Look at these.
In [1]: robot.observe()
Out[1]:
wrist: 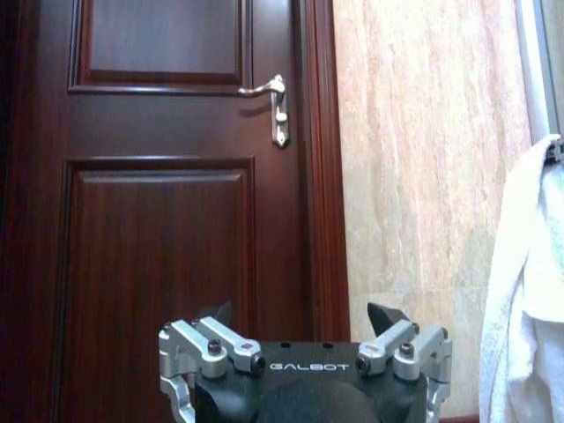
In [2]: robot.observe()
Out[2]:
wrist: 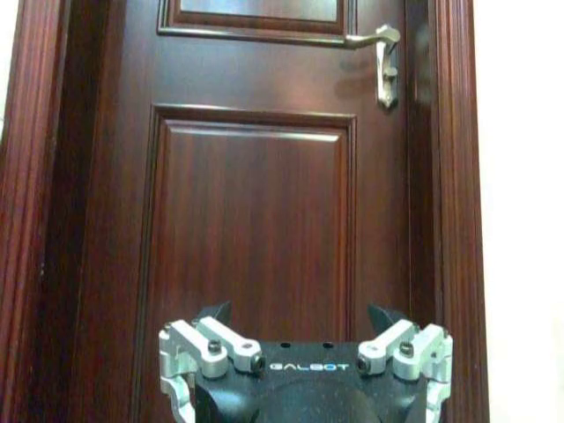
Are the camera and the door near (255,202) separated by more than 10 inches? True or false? true
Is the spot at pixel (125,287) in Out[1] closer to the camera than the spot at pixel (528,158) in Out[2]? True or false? false
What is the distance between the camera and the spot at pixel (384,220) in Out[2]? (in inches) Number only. 24.1
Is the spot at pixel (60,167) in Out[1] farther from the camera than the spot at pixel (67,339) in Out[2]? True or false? true
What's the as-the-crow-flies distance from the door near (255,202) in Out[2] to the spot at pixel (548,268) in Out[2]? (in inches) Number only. 21.6
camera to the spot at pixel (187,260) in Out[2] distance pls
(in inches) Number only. 23.3
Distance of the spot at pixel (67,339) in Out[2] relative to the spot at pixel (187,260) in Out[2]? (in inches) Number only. 9.7
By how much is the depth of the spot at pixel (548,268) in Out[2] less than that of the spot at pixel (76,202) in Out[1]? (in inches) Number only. 6.0
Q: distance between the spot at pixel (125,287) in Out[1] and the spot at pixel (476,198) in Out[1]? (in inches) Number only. 32.7
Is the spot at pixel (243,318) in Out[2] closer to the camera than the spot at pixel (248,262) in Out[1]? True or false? true
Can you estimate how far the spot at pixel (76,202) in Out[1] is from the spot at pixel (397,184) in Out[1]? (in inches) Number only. 29.2
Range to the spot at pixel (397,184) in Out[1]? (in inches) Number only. 25.6
